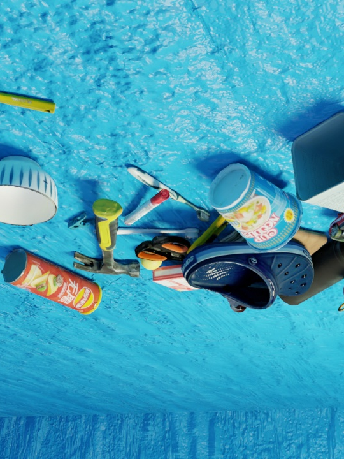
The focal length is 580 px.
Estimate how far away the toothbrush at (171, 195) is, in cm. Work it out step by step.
Opposite edges: (124, 217), (209, 217)
Real size across the view ≈ 12.6 cm
Size in pixels = 209 − 124 = 85 px
Distance = focal length × real size / size in pixels = 580 × 12.6 / 85 = 86.0 cm
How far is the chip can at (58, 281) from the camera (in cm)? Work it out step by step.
Opposite edges: (4, 261), (101, 300)
Real size across the view ≈ 20.5 cm
Size in pixels = √((101 − 4)² + (300 − 261)²) = 105 px
Distance = focal length × real size / size in pixels = 580 × 20.5 / 105 = 113.2 cm
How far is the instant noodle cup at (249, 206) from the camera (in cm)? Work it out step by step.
Opposite edges: (211, 182), (294, 235)
Real size across the view ≈ 13.7 cm
Size in pixels = √((294 − 211)² + (235 − 182)²) = 98 px
Distance = focal length × real size / size in pixels = 580 × 13.7 / 98 = 81.1 cm
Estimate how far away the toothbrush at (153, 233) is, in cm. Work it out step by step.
Opposite edges: (116, 233), (199, 233)
Real size across the view ≈ 14.1 cm
Size in pixels = 199 − 116 = 83 px
Distance = focal length × real size / size in pixels = 580 × 14.1 / 83 = 98.5 cm
